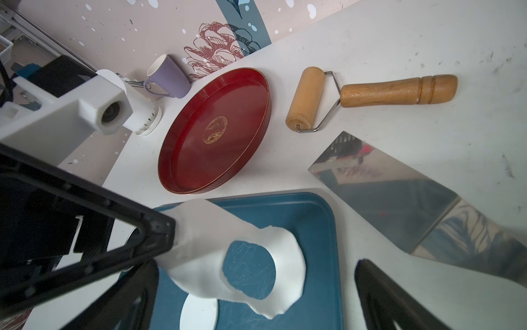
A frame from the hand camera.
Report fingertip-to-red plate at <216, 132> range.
35.2 centimetres
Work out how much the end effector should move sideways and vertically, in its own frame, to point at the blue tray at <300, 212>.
4.4 centimetres right / 6.8 centimetres down
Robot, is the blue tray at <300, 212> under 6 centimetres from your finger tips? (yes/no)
no
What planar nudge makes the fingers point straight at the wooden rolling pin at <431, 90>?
18.0 centimetres right / 6.4 centimetres up
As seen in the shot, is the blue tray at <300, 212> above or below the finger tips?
above
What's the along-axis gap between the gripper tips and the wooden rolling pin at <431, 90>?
15.3 centimetres
